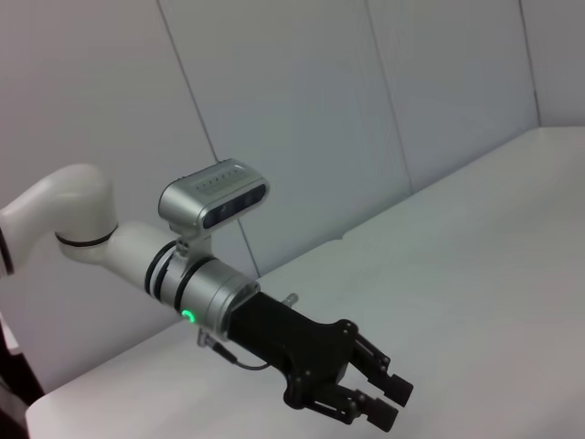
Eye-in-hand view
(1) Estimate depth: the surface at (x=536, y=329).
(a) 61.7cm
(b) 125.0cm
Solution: (a)
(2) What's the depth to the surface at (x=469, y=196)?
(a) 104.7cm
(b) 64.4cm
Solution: (a)
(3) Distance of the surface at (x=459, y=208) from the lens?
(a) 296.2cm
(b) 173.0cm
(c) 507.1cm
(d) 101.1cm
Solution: (d)
